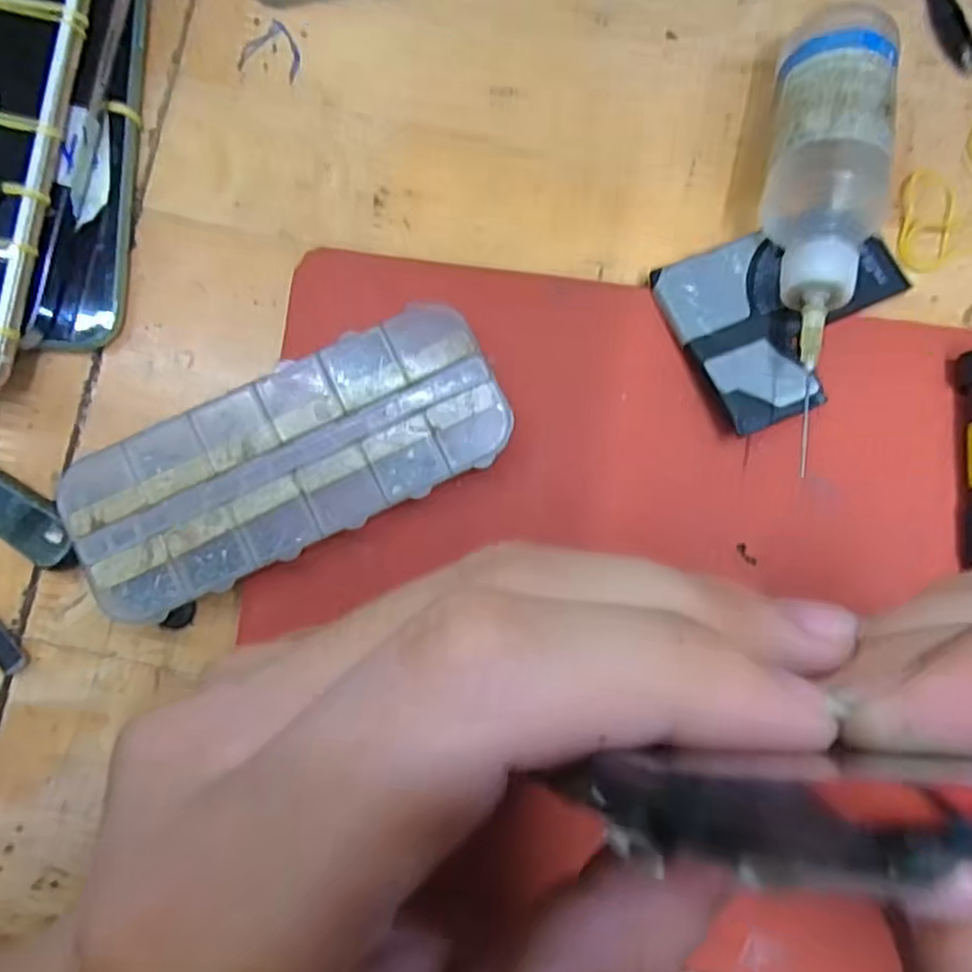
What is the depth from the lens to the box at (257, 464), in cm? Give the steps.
Edges: (79, 561), (489, 364)
Physical span across the line of sight ≈ 13.4 cm
Span in pixels = sqrt((489 - 79)^2 + (561 - 364)^2) = 455 px
Focal length ≈ 700 px
Distance = focal length * physical span / span in pixels = 700 * 13.4 / 455 = 20.6 cm
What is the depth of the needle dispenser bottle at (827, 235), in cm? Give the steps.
Edges: (860, 5), (803, 477)
Physical span across the line of sight ≈ 14.2 cm
Span in pixels = sqrt((860 - 803)^2 + (477 - 5)^2) = 475 px
Distance = focal length * physical span / span in pixels = 700 * 14.2 / 475 = 20.9 cm
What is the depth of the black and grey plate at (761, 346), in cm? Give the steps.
Edges: (689, 362), (886, 244)
Physical span across the line of sight ≈ 7.1 cm
Span in pixels = sqrt((886 - 689)^2 + (362 - 244)^2) = 230 px
Distance = focal length * physical span / span in pixels = 700 * 7.1 / 230 = 21.6 cm
